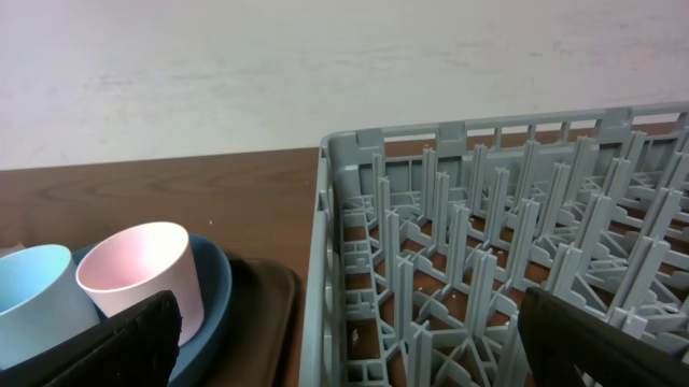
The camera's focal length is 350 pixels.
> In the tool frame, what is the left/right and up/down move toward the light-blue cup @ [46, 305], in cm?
left by 19.6 and down by 9.3
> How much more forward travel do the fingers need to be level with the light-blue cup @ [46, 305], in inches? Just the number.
4.1
